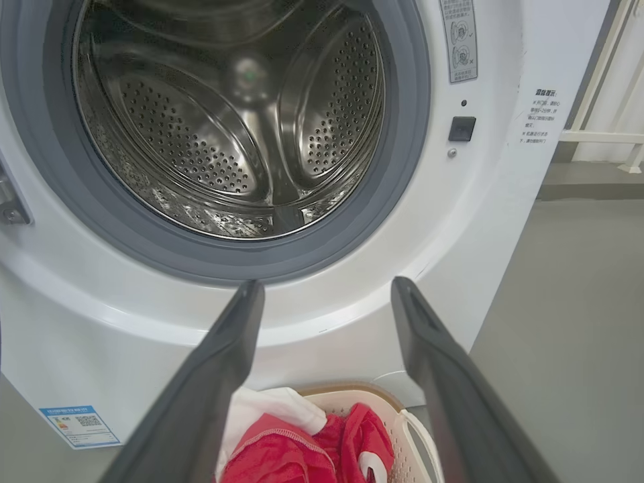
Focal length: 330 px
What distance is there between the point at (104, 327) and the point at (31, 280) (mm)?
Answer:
Roughly 84 millimeters.
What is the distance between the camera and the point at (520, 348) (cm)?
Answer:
66.7 centimeters or so.
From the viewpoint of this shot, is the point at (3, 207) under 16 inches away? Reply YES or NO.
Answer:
YES
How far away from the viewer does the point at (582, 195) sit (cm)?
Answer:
About 131.8 centimeters from the camera.
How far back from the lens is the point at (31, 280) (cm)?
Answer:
It's roughly 31.5 centimeters from the lens.
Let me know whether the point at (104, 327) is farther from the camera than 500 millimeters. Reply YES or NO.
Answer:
NO
